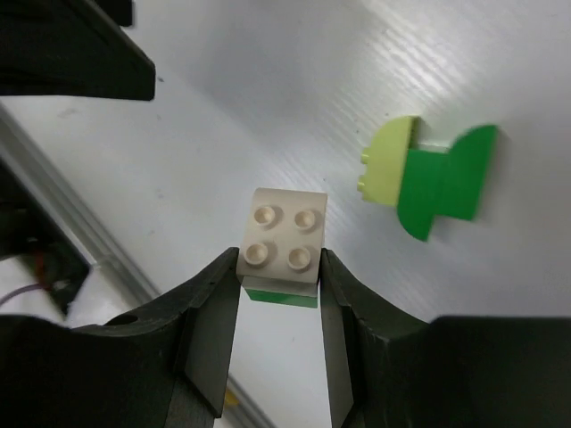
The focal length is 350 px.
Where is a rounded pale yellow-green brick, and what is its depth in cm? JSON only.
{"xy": [387, 171], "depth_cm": 18.2}
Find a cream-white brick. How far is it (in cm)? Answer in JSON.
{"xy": [284, 234], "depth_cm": 13.6}
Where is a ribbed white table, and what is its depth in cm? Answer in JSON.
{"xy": [268, 89], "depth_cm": 23.1}
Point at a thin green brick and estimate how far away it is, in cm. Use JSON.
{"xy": [282, 298], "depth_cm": 14.5}
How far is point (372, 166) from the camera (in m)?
0.184
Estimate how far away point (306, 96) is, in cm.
22.1
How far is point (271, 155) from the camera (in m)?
0.243
